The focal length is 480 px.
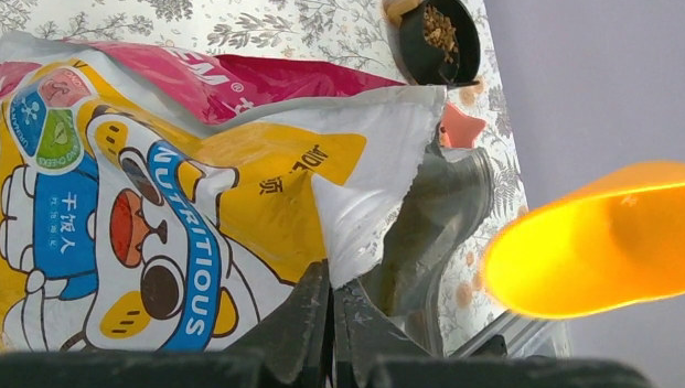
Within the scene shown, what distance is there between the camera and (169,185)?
0.606ft

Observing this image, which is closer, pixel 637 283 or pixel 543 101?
pixel 637 283

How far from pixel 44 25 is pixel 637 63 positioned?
741 mm

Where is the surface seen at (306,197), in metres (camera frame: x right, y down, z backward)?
(-0.013, 0.001, -0.163)

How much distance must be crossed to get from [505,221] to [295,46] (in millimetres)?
457

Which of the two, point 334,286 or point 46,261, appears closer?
point 334,286

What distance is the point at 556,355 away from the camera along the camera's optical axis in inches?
33.17

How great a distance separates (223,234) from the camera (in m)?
0.17

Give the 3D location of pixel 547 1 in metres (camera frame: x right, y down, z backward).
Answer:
(0.324, -0.304, -0.760)

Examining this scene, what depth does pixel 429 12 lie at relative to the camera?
0.65m

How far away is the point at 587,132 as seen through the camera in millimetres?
766

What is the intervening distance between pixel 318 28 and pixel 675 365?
2.519ft

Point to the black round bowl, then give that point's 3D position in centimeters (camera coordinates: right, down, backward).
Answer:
[437, 35], at (12.8, -21.4, -65.0)

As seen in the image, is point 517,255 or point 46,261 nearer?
point 517,255

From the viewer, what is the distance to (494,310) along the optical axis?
0.73 metres

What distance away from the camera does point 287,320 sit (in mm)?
94

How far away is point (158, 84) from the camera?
24.2 cm

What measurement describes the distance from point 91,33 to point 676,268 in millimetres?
429
